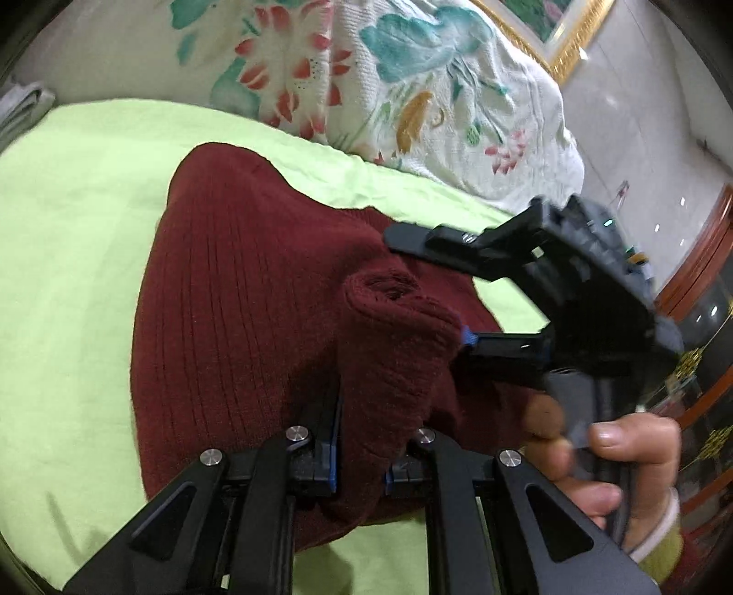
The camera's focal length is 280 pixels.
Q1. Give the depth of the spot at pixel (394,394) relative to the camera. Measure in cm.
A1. Roughly 7.4 centimetres

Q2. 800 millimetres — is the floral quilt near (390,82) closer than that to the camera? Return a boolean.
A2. True

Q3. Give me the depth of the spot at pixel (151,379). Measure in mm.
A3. Roughly 95 millimetres

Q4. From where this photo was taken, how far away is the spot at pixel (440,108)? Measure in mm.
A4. Roughly 384 millimetres

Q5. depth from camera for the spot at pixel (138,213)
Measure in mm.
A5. Roughly 171 millimetres

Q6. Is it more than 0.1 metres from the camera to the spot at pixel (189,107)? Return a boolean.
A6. True

